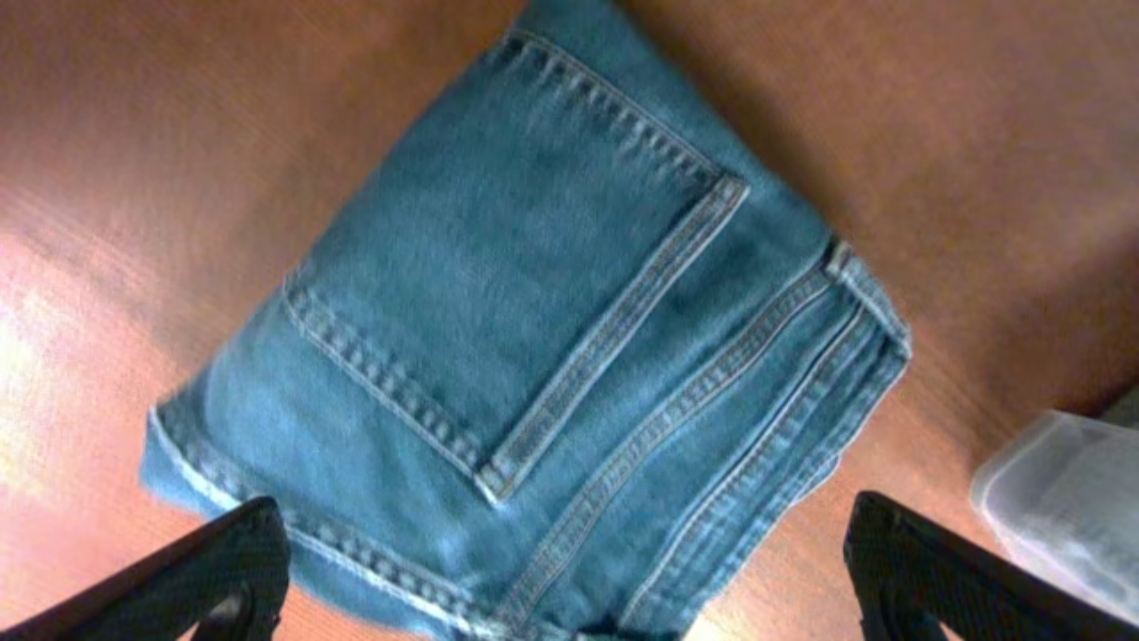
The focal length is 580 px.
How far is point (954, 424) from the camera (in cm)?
31.2
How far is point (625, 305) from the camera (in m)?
0.212
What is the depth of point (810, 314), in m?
0.222
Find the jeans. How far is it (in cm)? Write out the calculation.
Location: (563, 365)
Edge pixels: (339, 604), (752, 159)
Size in pixels = √((752 - 339)² + (604 - 159)²) = 607 px
Real size ≈ 22.4 cm
Distance from the camera = focal length × real size / size in pixels = 580 × 22.4 / 607 = 21.4 cm
